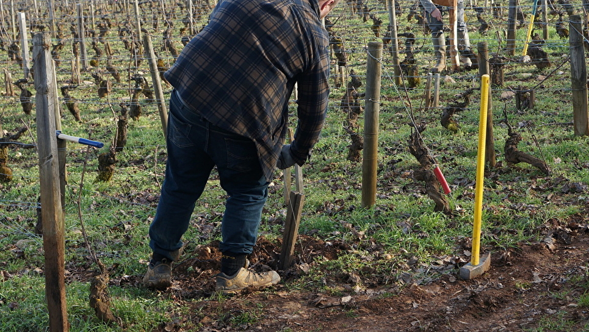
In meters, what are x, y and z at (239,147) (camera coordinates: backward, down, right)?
(-4.15, -0.11, -0.32)

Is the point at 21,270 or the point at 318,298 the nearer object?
the point at 318,298

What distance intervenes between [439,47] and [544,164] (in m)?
4.83

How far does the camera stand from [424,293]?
4.51m

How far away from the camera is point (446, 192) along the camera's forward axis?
4924 mm

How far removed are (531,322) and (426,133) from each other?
4483 millimetres

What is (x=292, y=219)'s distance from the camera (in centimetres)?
485

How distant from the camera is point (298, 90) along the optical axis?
4.30m

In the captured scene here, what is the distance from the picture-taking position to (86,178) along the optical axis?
25.9 feet

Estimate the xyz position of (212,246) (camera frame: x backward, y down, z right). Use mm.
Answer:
(-5313, 590, -605)

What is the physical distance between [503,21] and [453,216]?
40.5 ft

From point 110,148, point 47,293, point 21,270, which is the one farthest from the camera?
point 110,148

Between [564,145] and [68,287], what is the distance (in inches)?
191

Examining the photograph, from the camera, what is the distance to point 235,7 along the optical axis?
3988 mm

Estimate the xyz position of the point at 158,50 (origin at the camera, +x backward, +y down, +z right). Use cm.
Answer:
(-1744, -285, -335)

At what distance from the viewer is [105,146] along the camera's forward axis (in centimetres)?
913

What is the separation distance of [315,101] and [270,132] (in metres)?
0.33

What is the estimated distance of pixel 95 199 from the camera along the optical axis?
279 inches

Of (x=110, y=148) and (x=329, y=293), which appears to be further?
(x=110, y=148)

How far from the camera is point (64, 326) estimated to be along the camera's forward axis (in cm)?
383

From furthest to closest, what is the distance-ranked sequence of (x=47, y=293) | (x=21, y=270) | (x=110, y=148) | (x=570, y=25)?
(x=110, y=148) → (x=570, y=25) → (x=21, y=270) → (x=47, y=293)

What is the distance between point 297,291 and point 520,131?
14.0 ft

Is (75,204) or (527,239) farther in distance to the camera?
(75,204)
